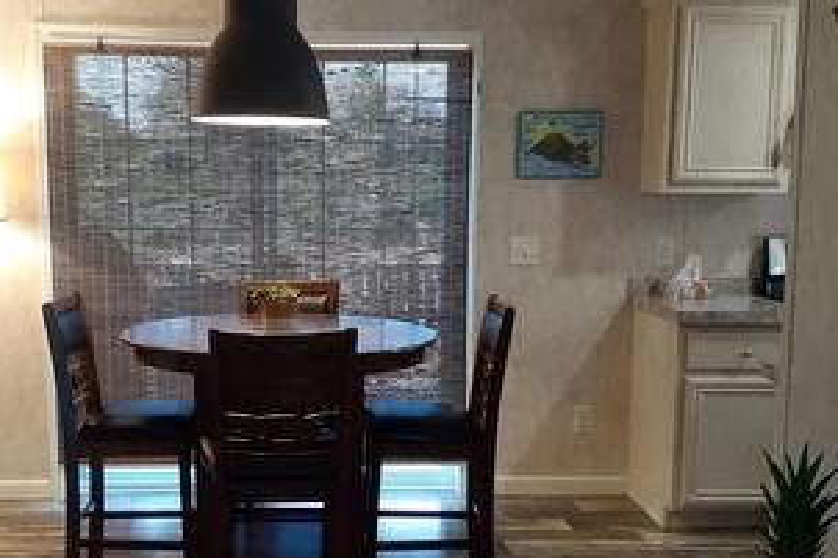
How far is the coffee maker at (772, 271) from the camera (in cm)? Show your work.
Edge pixels: (774, 233), (768, 298)
True size: about 30.0 cm
Size in pixels = sqrt((774 - 768)^2 + (298 - 233)^2) = 65 px
Focal length: about 970 px
Depth = focal length * true size / size in pixels = 970 * 30.0 / 65 = 447.7 cm
